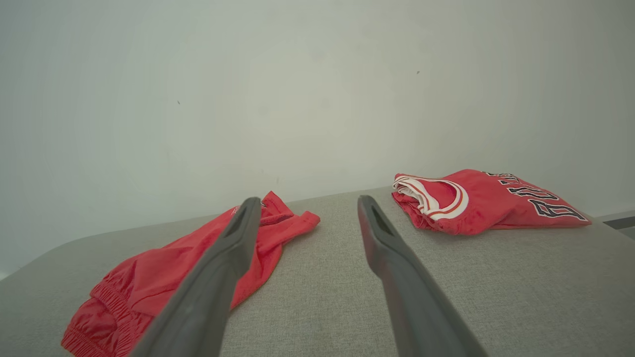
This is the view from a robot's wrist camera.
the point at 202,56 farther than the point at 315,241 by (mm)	202
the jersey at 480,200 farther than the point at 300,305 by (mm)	60
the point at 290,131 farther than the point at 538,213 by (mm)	313
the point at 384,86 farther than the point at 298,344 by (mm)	336
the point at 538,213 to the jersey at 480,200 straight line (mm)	63
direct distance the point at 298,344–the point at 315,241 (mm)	144
